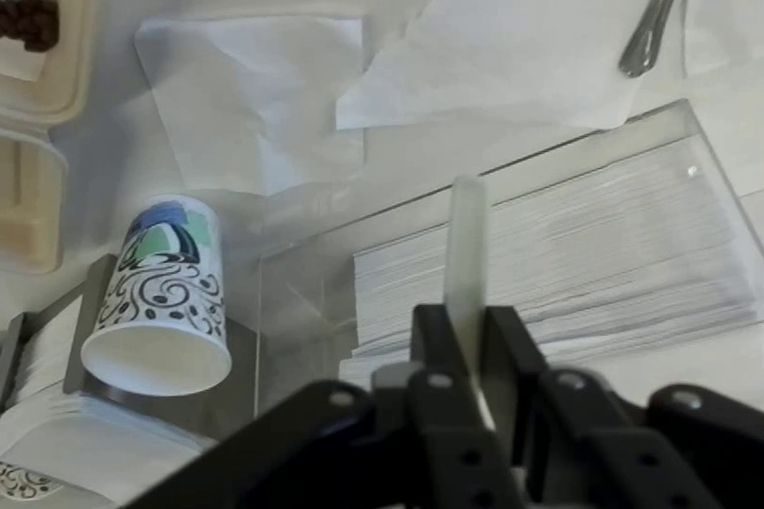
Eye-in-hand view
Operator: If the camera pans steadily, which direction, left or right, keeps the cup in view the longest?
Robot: Left.
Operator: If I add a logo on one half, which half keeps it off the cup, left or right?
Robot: Right.
